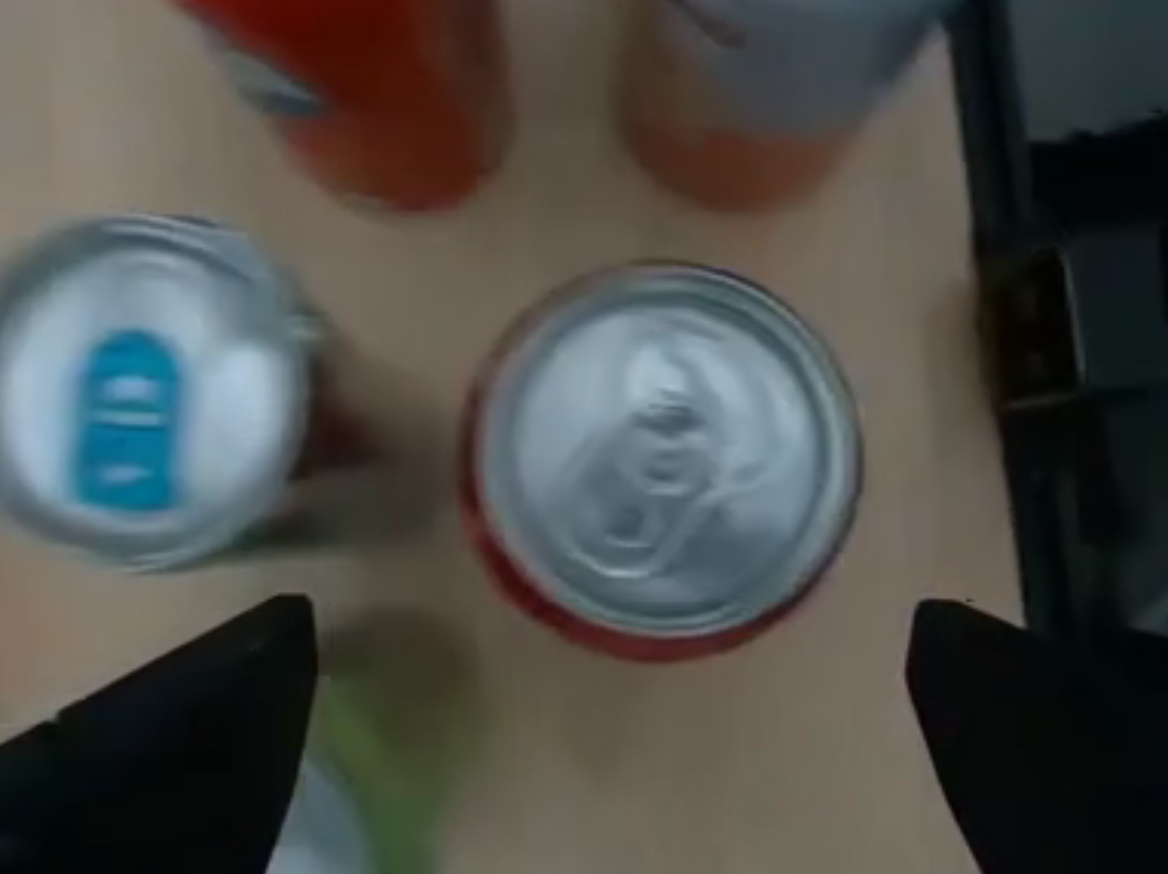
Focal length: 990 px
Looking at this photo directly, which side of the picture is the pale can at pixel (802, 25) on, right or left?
right

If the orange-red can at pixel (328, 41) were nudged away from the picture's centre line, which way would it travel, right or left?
left

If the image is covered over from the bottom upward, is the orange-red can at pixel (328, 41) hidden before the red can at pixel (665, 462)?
no

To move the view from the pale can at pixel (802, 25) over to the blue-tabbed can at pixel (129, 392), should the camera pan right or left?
left

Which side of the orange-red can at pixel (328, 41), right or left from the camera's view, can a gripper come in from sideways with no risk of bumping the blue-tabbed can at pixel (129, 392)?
right

